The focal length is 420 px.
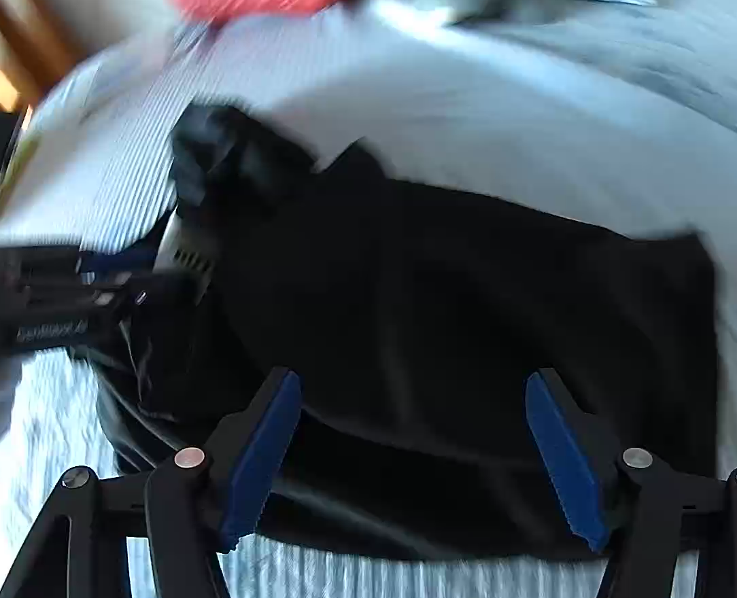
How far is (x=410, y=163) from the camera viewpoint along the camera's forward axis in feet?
0.820

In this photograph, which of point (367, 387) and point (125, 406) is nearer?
point (367, 387)

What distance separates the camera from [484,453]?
0.149 m

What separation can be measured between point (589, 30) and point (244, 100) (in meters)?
0.312

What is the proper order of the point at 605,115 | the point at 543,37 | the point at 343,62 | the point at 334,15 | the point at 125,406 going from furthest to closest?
the point at 334,15 → the point at 343,62 → the point at 543,37 → the point at 605,115 → the point at 125,406

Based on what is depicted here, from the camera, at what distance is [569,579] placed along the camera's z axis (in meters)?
0.136

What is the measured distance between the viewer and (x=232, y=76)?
1.198 ft

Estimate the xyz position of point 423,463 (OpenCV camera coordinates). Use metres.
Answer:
(0.022, 0.069, 0.164)

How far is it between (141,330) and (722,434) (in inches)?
11.07

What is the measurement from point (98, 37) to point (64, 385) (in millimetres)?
979

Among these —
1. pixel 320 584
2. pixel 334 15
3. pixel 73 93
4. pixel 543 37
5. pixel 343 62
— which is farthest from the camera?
pixel 73 93

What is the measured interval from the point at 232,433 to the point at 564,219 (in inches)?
7.11

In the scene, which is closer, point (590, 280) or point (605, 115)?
point (590, 280)

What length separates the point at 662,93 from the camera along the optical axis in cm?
21.9

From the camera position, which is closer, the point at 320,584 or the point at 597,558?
the point at 597,558

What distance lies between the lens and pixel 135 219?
0.310 m

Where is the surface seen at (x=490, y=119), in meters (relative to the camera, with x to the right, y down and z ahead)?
(0.079, -0.117, 0.248)

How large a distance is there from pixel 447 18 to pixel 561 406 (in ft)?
1.095

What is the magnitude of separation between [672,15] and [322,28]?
1.172 feet

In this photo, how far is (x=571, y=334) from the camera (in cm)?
16.1

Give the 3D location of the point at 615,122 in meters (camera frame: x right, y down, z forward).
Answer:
(0.159, -0.113, 0.221)

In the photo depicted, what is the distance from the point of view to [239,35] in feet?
1.347

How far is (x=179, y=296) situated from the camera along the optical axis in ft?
0.635
